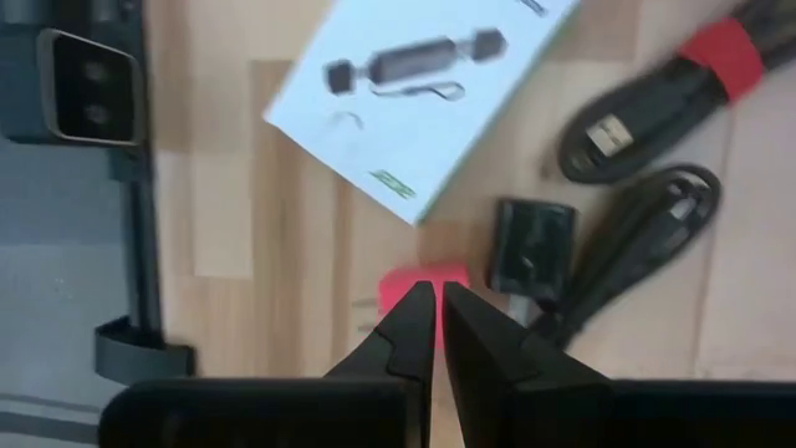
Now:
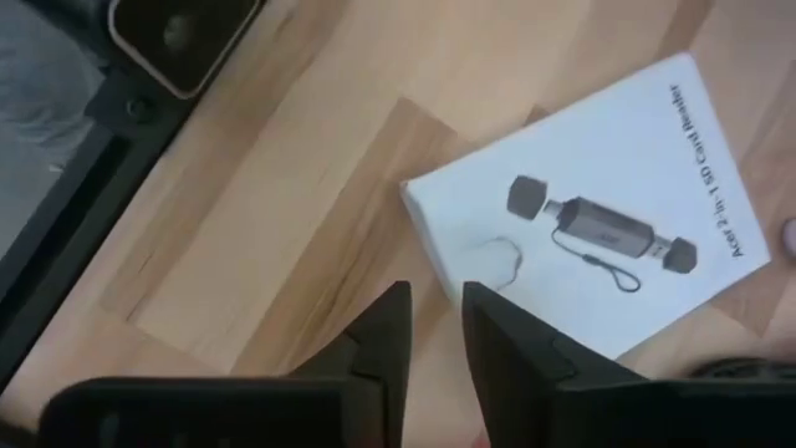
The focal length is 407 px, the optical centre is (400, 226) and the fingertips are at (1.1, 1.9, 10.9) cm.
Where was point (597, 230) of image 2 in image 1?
[403, 68]
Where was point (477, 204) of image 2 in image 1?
[313, 102]
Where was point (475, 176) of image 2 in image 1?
[301, 84]
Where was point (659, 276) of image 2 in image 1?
[477, 72]
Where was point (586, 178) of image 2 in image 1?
[378, 33]
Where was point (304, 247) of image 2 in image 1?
[250, 192]
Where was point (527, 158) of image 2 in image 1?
[335, 47]
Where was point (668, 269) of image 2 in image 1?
[481, 62]
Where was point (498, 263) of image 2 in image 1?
[345, 130]
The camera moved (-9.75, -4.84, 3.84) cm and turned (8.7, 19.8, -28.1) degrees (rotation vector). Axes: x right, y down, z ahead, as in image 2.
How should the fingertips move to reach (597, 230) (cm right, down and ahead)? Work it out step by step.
Same point in image 1: (403, 68)
Lens distortion: small
Without the rotation = (403, 68) rotated by (-8.7, -19.8, 28.1) degrees = (326, 116)
Parallax in x = 326 - 597 = -271 px
Pixels from centre = 326 - 400 = -74 px
Depth = (focal length * move right - pixels from centre * move ahead) / parallax = (407 * (-9.75) - (-74) * 3.84) / (-271) = (-3968.25 - (-284.16)) / (-271) = -3684.09 / (-271) = 13.6 cm
Right of the camera = (x - centre x) * depth / focal length = (597 - 400) * 13.6 / 407 = 6.6 cm
Down from the camera = (y - centre y) * depth / focal length = (230 - 226) * 13.6 / 407 = 0.1 cm
Offset = (right, down, depth) - fingertips = (6.6, 0.1, 13.6) - (1.1, 1.9, 10.9) = (5.5, -1.8, 2.7) cm
Between the fingers? no
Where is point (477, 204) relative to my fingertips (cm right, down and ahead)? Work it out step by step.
Same point in image 1: (313, 102)
Lens distortion: small
Without the rotation = (313, 102) rotated by (-8.7, -19.8, 28.1) degrees = (225, 92)
Parallax in x = 225 - 477 = -252 px
Pixels from centre = 225 - 400 = -175 px
Depth = (focal length * move right - pixels from centre * move ahead) / parallax = (407 * (-9.75) - (-175) * 3.84) / (-252) = (-3968.25 - (-672)) / (-252) = -3296.25 / (-252) = 13.1 cm
Right of the camera = (x - centre x) * depth / focal length = (477 - 400) * 13.1 / 407 = 2.5 cm
Down from the camera = (y - centre y) * depth / focal length = (204 - 226) * 13.1 / 407 = -0.7 cm
Offset = (right, down, depth) - fingertips = (2.5, -0.7, 13.1) - (1.1, 1.9, 10.9) = (1.4, -2.6, 2.2) cm
Between the fingers? no
